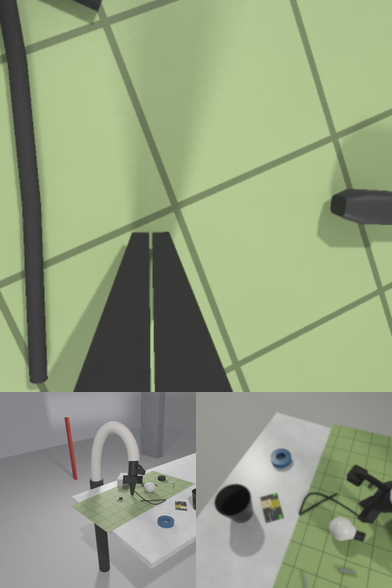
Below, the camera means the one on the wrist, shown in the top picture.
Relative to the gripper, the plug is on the right.
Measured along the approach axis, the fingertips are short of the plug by 0.01 meters.
